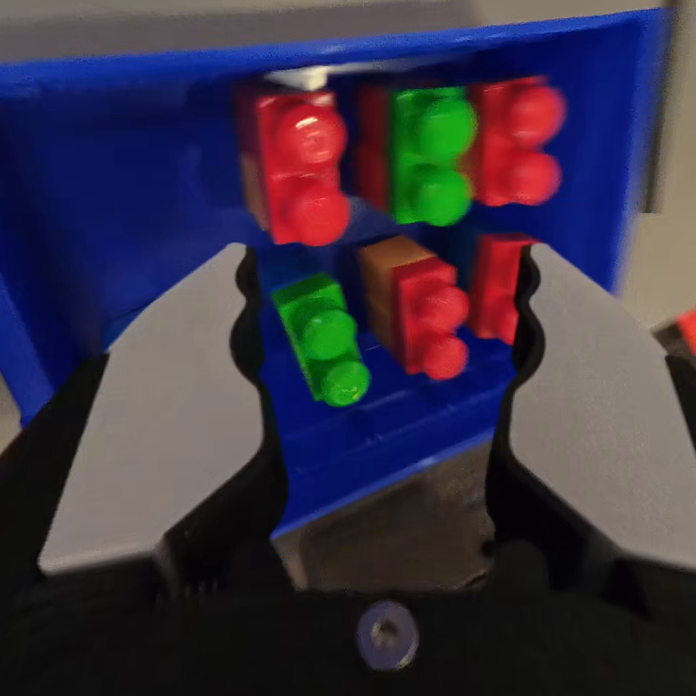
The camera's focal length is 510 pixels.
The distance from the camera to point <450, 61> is 0.269 m.
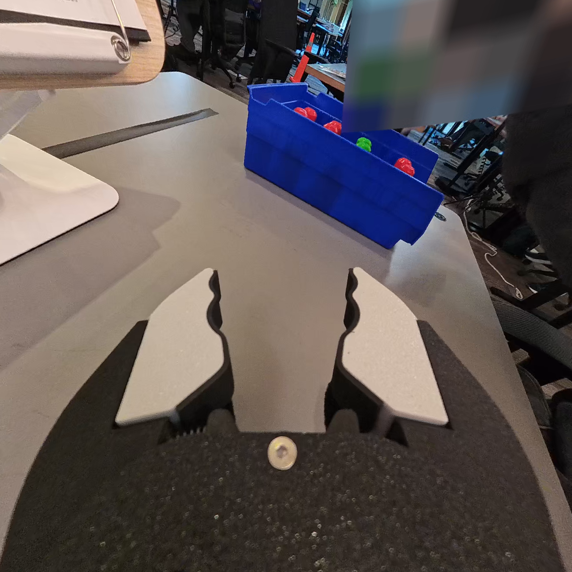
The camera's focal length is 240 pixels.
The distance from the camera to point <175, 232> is 0.250 m.
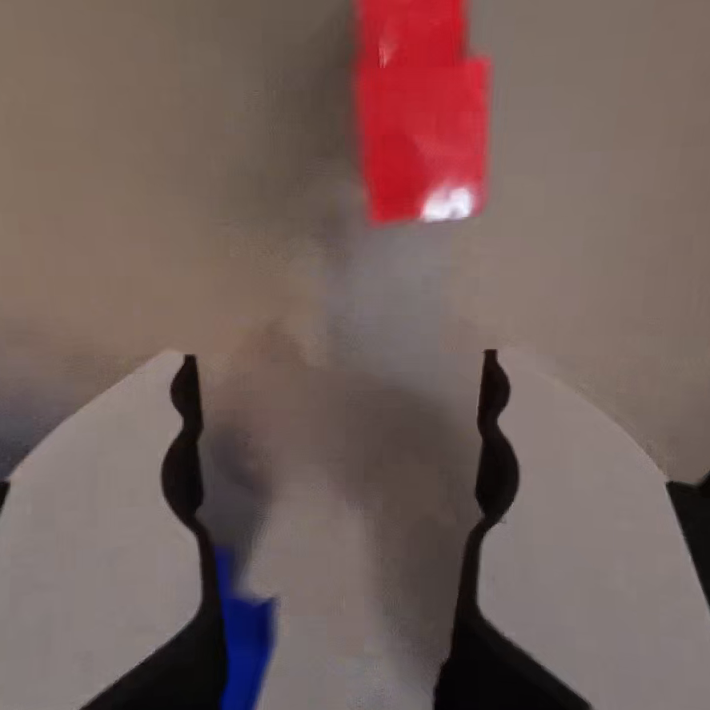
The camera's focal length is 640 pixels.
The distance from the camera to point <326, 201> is 0.205 m.
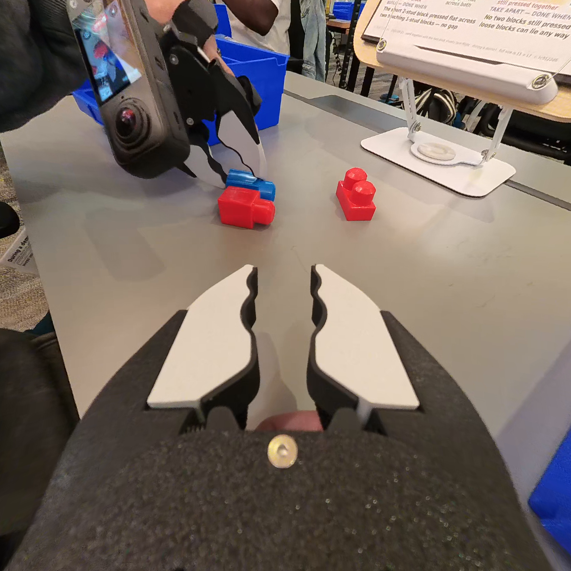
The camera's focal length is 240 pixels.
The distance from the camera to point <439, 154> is 0.407 m.
